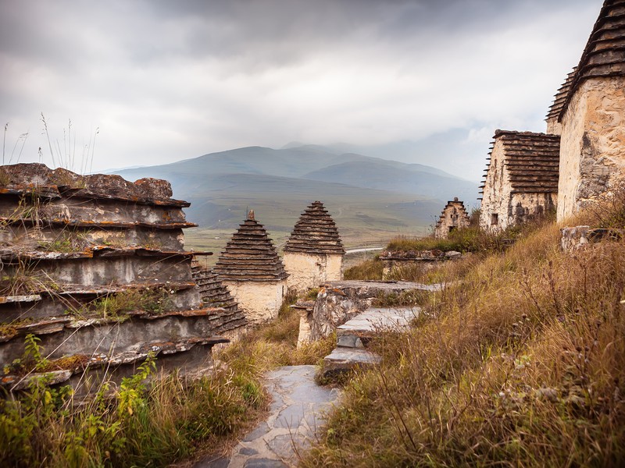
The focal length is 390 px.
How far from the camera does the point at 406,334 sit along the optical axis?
4430 mm

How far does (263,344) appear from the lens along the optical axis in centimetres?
681

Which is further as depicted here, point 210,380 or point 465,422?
point 210,380

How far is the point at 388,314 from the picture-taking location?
643cm

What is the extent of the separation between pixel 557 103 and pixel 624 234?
17928 millimetres

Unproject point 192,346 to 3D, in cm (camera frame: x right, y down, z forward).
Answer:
(-123, 116, 399)

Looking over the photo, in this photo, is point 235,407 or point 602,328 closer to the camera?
point 602,328

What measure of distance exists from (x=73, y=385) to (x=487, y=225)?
17.1 m

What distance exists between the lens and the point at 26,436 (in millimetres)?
2533

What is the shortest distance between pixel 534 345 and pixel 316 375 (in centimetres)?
269

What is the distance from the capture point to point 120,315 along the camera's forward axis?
367cm

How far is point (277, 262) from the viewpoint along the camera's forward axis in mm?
19234

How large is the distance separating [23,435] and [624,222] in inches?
265

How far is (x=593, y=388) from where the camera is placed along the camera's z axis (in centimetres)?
218

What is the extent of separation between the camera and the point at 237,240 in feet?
62.0

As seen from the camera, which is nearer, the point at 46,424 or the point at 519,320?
the point at 46,424

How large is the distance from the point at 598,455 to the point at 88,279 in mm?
4024

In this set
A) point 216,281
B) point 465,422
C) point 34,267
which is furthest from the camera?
point 216,281

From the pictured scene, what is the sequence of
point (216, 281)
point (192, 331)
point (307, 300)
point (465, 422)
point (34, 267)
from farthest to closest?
point (216, 281) > point (307, 300) > point (192, 331) > point (34, 267) > point (465, 422)

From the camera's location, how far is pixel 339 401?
151 inches

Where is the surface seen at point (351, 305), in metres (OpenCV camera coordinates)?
(0.78, 1.42, 7.73)

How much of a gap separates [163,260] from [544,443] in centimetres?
373

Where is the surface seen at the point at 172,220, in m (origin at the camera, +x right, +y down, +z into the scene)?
(-1.64, -0.16, 4.54)
